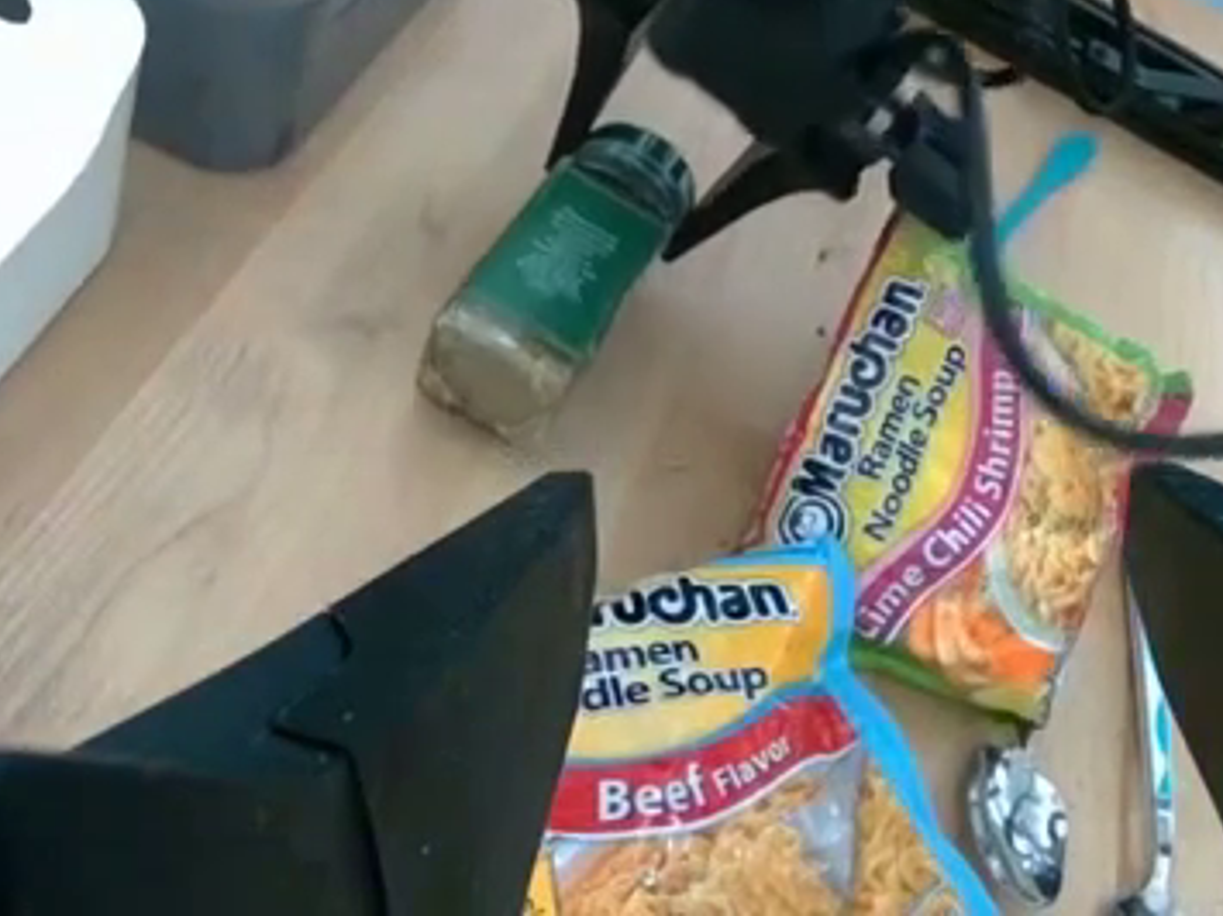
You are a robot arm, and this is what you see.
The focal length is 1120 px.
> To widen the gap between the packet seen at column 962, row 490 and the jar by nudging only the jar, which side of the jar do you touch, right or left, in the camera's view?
Right
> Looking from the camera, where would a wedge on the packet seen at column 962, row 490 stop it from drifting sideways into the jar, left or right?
Left
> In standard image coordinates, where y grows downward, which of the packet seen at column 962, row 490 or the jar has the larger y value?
The packet
